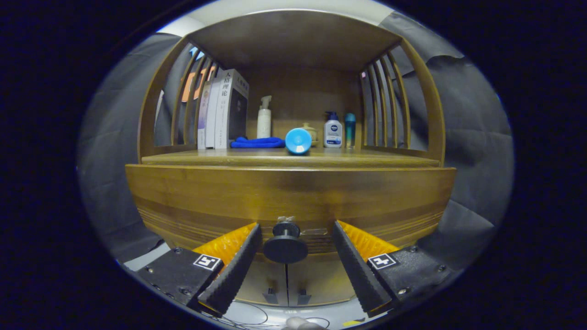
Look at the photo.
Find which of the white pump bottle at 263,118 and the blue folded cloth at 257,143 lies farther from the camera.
white pump bottle
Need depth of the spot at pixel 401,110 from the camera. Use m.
0.279
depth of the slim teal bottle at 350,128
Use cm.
49.5
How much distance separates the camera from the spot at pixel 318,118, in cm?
49.9
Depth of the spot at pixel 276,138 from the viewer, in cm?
38.6
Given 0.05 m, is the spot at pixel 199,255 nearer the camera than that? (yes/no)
no
